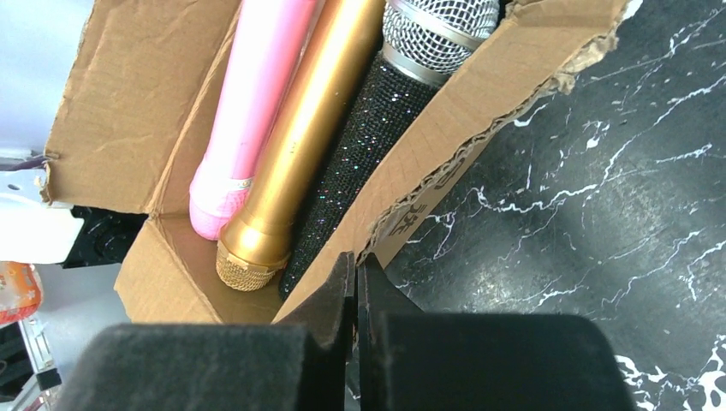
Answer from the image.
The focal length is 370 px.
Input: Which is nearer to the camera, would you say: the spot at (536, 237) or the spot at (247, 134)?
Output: That would be the spot at (247, 134).
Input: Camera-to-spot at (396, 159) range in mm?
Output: The spot at (396, 159) sits about 139 millimetres away.
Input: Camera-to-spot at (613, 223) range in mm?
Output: It's about 242 millimetres away.
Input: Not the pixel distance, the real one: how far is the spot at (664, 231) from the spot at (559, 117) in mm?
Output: They're about 97 millimetres apart.
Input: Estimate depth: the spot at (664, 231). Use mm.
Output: 229 millimetres.
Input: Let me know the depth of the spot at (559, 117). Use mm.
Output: 255 millimetres, roughly.
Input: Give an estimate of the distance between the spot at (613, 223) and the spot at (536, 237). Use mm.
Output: Estimated: 48 millimetres.
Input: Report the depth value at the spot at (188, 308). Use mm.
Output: Maybe 238 millimetres.
